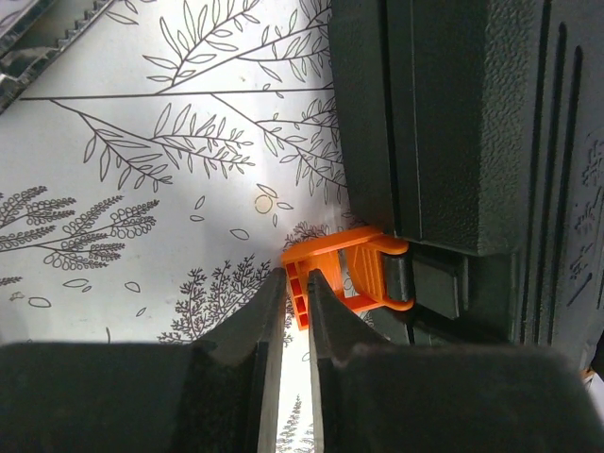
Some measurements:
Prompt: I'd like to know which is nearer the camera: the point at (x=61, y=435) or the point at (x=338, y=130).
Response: the point at (x=61, y=435)

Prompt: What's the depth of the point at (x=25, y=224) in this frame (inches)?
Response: 3.8 in

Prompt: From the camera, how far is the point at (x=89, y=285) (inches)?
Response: 4.3 in

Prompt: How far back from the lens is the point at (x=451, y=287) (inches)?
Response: 5.1 in

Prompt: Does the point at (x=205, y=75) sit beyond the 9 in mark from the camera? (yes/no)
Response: no

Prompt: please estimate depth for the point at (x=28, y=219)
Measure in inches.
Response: 3.8 in

